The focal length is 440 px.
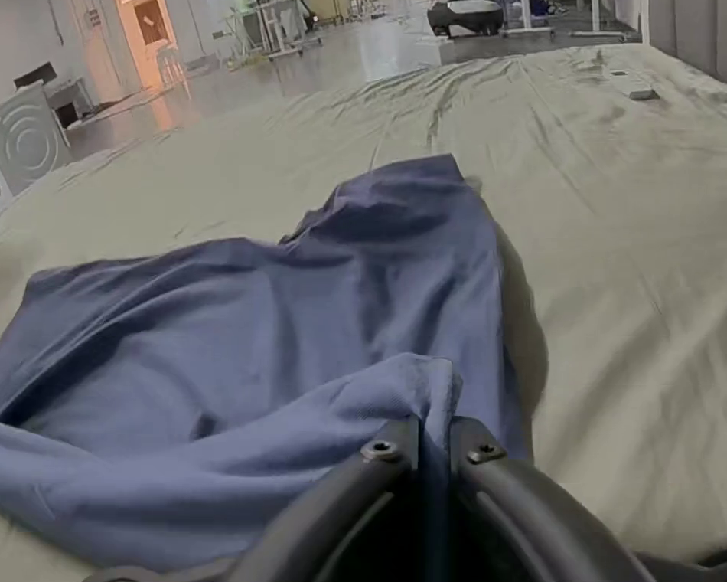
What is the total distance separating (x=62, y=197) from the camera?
947mm

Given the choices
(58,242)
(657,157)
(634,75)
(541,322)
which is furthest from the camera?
(58,242)

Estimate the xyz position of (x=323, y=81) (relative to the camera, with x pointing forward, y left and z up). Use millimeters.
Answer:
(3422, 390, 1767)

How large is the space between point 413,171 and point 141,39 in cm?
809.6

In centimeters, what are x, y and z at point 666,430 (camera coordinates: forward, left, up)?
(20.7, -17.4, -9.0)

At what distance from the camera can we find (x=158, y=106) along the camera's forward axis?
4897mm

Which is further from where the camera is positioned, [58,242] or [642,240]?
[58,242]

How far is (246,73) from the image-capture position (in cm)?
490.2

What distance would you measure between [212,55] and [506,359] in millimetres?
7579

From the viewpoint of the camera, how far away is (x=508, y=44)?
297.8cm

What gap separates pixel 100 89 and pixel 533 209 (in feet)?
27.231

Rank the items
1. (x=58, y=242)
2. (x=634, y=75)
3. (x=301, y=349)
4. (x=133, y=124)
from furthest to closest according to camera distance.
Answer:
(x=133, y=124)
(x=58, y=242)
(x=634, y=75)
(x=301, y=349)

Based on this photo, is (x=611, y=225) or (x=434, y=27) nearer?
(x=611, y=225)

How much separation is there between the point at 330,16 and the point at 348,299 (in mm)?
7340

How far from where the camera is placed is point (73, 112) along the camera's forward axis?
19.858 feet

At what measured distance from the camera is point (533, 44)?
2.867 metres

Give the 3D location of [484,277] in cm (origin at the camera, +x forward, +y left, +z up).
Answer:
(33.1, -9.4, 1.0)

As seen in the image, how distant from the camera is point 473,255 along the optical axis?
1.171 feet

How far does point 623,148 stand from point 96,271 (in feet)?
2.309

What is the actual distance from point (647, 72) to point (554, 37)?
3.094 meters

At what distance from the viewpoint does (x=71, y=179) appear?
1062 mm

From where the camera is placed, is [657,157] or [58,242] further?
[58,242]

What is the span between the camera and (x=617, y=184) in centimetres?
39.6
